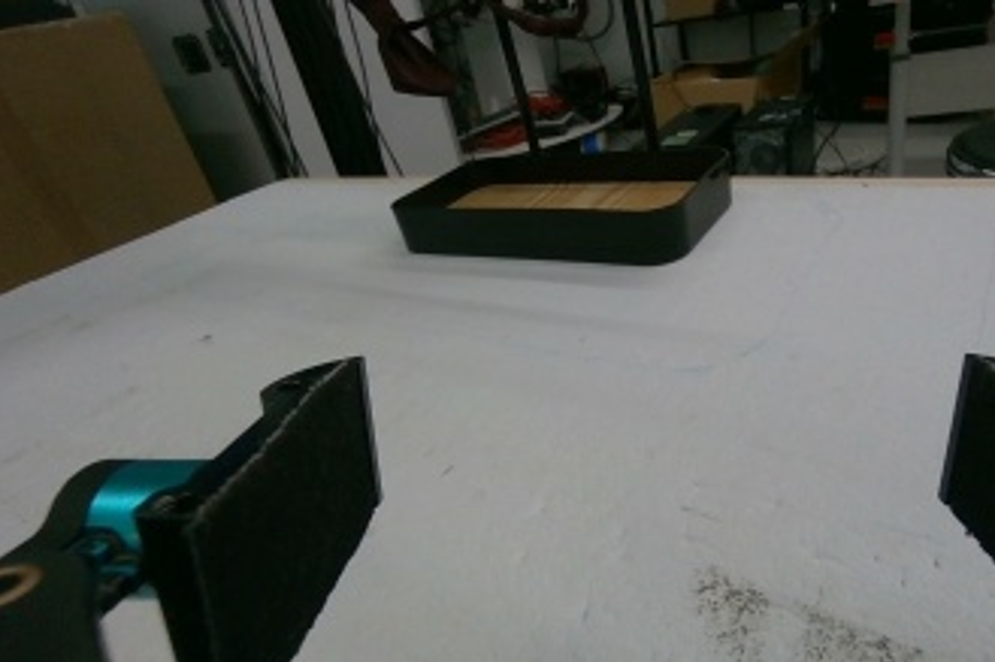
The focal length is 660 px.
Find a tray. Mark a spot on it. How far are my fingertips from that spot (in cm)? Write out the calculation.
Where the fingertips would meet: at (640, 400), depth ≈ 11.2 cm
Tray: at (561, 219), depth ≈ 34.9 cm
Forward = object depth - fingertip depth = 34.9 - 11.2 = 23.7 cm
Right of the fingertips ≈ -2.3 cm
Down from the fingertips ≈ -8.2 cm
Straight-line distance = sqrt(forward^2 + right^2 + down^2) = sqrt(23.7^2 + (-2.3)^2 + (-8.2)^2) = 25.2 cm
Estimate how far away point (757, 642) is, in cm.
15.2
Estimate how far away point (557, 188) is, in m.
0.444
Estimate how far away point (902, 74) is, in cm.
162.1
